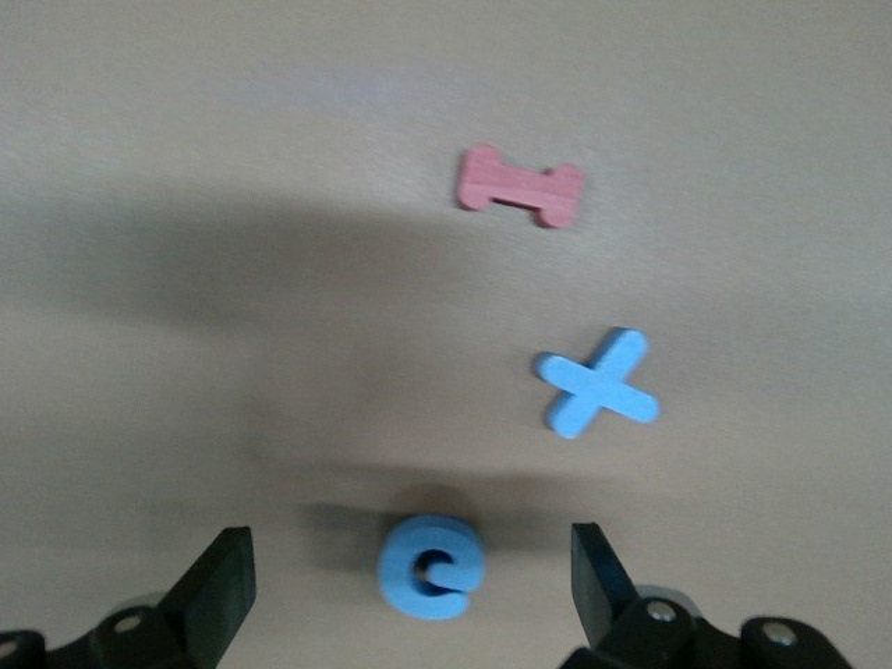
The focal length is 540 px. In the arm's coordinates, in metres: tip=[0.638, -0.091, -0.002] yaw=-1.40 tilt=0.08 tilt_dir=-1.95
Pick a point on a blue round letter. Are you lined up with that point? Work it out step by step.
Blue round letter: pixel (429, 566)
Going straight down, the gripper lands at: (413, 533)
Gap right in the image ≈ 0.004 m
Gap up in the image ≈ -0.010 m
Image right, in the arm's axes = (cos(yaw), sin(yaw)) = (cos(-1.40), sin(-1.40)) = (0.170, -0.985)
Image up, in the arm's axes = (-sin(yaw), cos(yaw)) = (0.985, 0.170)
Move = gap right × image right + gap up × image up = 0.004 × (0.170, -0.985) + (-0.010) × (0.985, 0.170) = (-0.009, -0.006) m
New position = tip + move = (0.638, -0.091) + (-0.009, -0.006) = (0.629, -0.097) m
Distance to move = √((-0.009)² + (-0.006)²) = 0.011 m
Lined up (within 0.02 m)? 0.011 < 0.02, so yes
